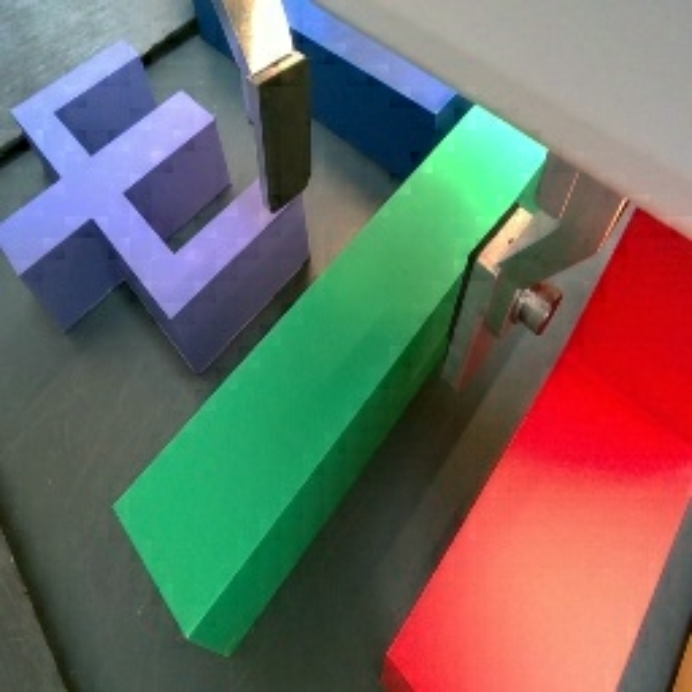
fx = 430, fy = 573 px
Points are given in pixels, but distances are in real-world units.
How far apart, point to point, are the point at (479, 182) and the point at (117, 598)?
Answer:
About 173 mm.
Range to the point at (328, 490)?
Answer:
About 136 mm.
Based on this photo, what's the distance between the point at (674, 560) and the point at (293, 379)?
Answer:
About 131 mm.
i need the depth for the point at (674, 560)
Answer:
About 137 mm.
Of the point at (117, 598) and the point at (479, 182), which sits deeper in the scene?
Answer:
The point at (479, 182).
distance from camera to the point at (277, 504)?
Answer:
About 116 mm.
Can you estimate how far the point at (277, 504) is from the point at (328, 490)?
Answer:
About 25 mm.
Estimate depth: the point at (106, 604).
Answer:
About 142 mm.
